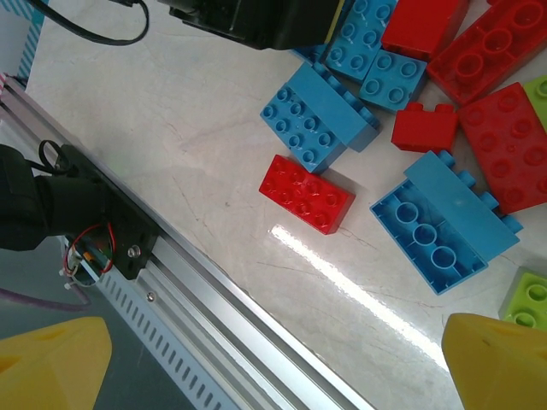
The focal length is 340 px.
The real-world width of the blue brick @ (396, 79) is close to 3.4 centimeters.
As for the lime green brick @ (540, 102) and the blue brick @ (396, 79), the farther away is the blue brick.
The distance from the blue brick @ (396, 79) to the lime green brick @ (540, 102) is 7.4 centimeters.
